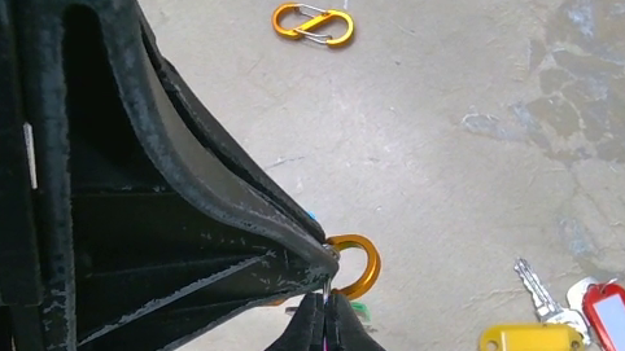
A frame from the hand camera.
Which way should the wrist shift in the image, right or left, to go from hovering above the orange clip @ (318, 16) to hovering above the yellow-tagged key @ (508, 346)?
Right

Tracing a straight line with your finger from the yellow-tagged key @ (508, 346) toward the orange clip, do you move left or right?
Left

